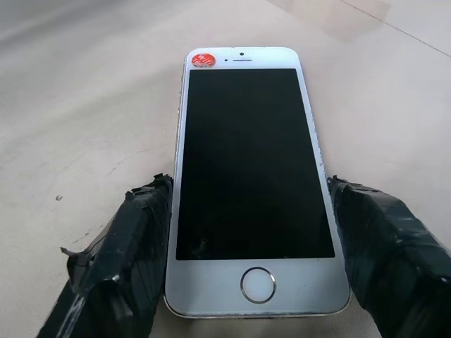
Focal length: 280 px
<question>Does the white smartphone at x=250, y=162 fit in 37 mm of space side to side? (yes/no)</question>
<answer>no</answer>
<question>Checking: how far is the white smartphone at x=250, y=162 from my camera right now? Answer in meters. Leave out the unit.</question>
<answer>0.106</answer>
